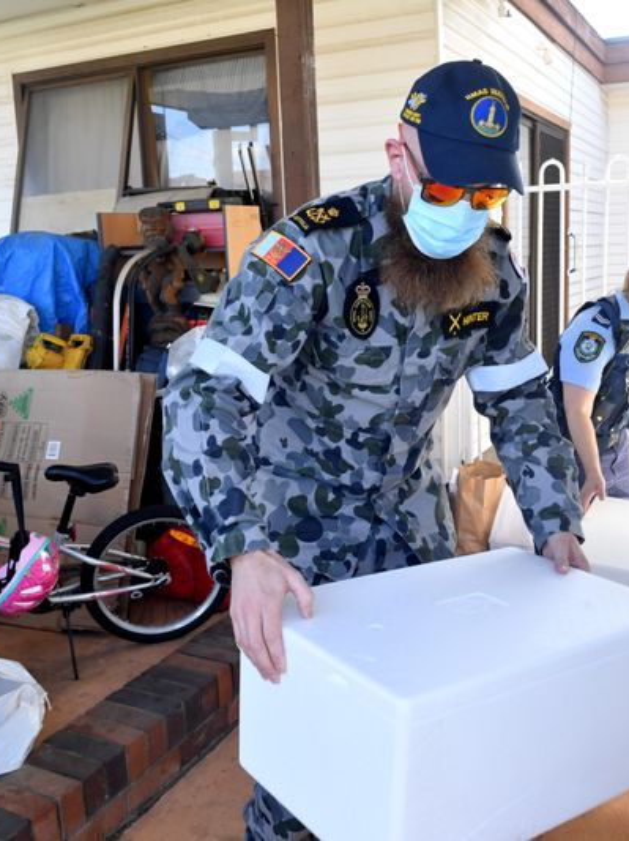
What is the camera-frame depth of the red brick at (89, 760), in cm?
235.4
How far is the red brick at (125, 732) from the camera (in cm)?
250.2
